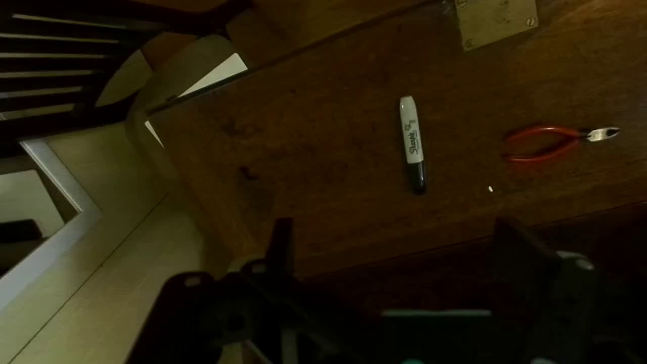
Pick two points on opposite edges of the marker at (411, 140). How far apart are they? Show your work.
Physical span ≈ 13.3 cm
Opposite edges: (406, 96), (419, 194)
Apparent span = √((419 - 406)² + (194 - 96)²) = 99 px
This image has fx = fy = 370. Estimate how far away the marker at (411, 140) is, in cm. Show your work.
Distance = focal length · physical span / apparent span = 370 · 13.3 / 99 = 49.7 cm
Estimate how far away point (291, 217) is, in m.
0.572
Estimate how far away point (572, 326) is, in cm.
8.4
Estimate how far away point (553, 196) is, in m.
0.498
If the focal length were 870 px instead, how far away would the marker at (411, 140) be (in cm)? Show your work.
Distance = focal length · physical span / apparent span = 870 · 13.3 / 99 = 116.9 cm
